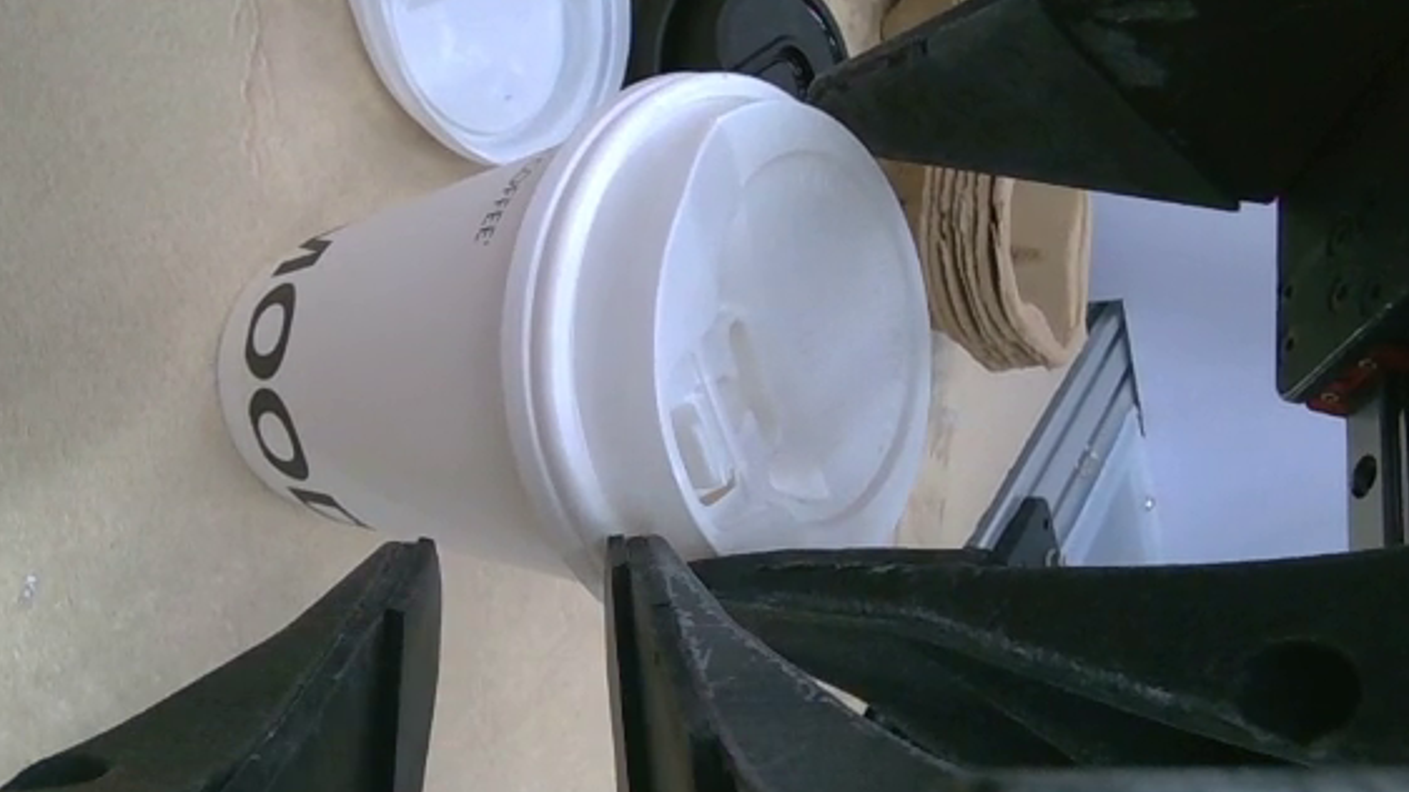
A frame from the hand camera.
(1) In the picture, if the brown cup carrier @ column 999, row 229 slid a little to the left, would the sideways gap between the brown cup carrier @ column 999, row 229 and the white-lidded paper cup @ column 585, row 354 widen?
Solution: No.
(2) If a laser pointer's dot moved from the black lid @ column 725, row 11 to the brown cup carrier @ column 999, row 229 on a screen displaying this picture, would it travel right or left?
Solution: Right.
